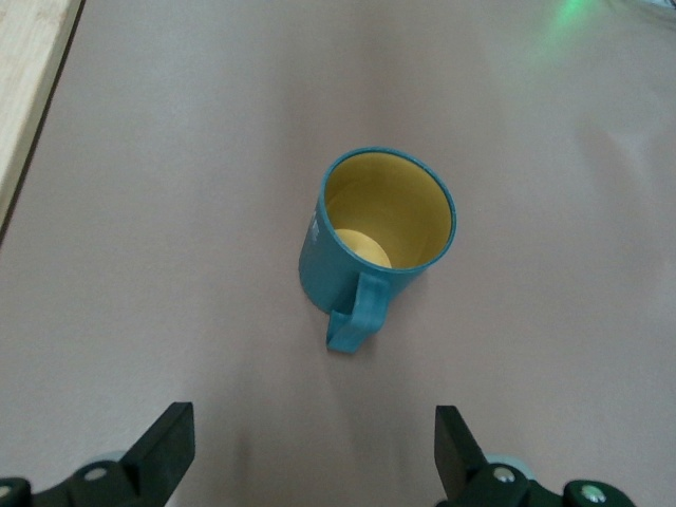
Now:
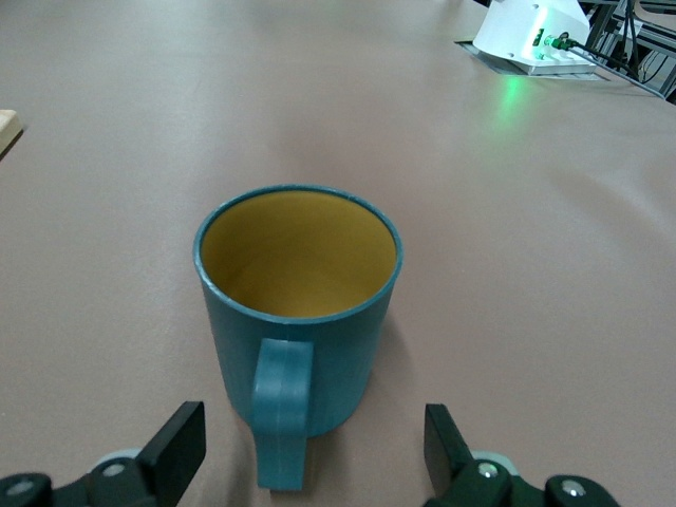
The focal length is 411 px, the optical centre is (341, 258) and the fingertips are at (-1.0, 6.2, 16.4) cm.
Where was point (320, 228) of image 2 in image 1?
[392, 180]
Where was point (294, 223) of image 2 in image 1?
[375, 172]
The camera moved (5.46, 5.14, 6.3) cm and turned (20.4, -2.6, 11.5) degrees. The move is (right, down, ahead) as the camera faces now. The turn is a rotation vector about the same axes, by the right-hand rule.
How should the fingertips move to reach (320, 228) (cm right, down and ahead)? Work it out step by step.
Match in image 1: (392, 180)
Lens distortion: small
Without the rotation = (392, 180) rotated by (-20.4, 2.6, -11.5) degrees = (409, 316)
Disparity in x = 409 - 320 = 89 px
Pixels from centre = 409 - 341 = 68 px
Depth = (focal length * move right - pixels from centre * move ahead) / disparity = (411 * 5.46 - 68 * 6.3) / 89 = (2244.06 - 428.4) / 89 = 1815.66 / 89 = 20.4 cm
Right of the camera = (x - centre x) * depth / focal length = (320 - 341) * 20.4 / 411 = -1.0 cm
Down from the camera = (y - centre y) * depth / focal length = (228 - 258) * 20.4 / 411 = -1.5 cm
Offset = (right, down, depth) - fingertips = (-1.0, -1.5, 20.4) - (-1.0, 6.2, 16.4) = (0.0, -7.7, 4.0) cm
If I closed now, would that point be between the fingertips? no
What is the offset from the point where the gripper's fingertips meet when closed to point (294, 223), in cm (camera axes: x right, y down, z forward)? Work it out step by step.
Match in image 1: (375, 172)
Lens distortion: small
Without the rotation = (375, 172) rotated by (-20.4, 2.6, -11.5) degrees = (390, 312)
Disparity in x = 390 - 294 = 96 px
Pixels from centre = 390 - 341 = 49 px
Depth = (focal length * move right - pixels from centre * move ahead) / disparity = (411 * 5.46 - 49 * 6.3) / 96 = (2244.06 - 308.7) / 96 = 1935.36 / 96 = 20.2 cm
Right of the camera = (x - centre x) * depth / focal length = (294 - 341) * 20.2 / 411 = -2.3 cm
Down from the camera = (y - centre y) * depth / focal length = (223 - 258) * 20.2 / 411 = -1.7 cm
Offset = (right, down, depth) - fingertips = (-2.3, -1.7, 20.2) - (-1.0, 6.2, 16.4) = (-1.3, -7.9, 3.8) cm
If I closed now, would that point be between the fingertips? no
